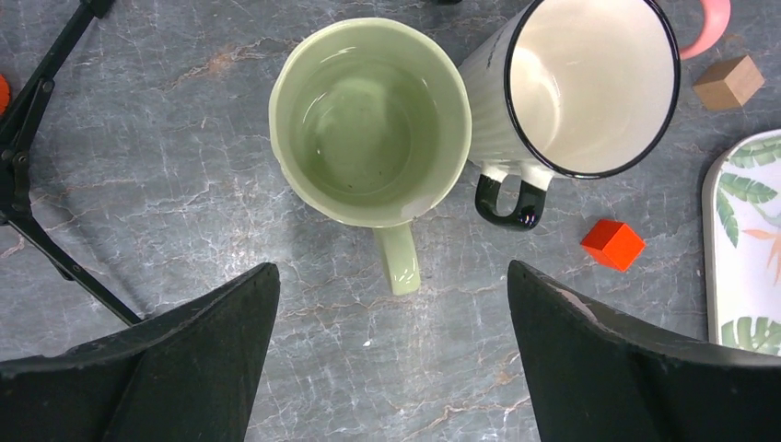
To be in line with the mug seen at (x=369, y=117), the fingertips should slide 0.014 meters to the left.
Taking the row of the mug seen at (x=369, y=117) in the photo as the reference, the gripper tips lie below it.
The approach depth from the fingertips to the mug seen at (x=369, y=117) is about 0.129 meters.
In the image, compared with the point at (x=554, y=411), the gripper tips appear higher.
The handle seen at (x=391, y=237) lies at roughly 0.188 meters from the camera.
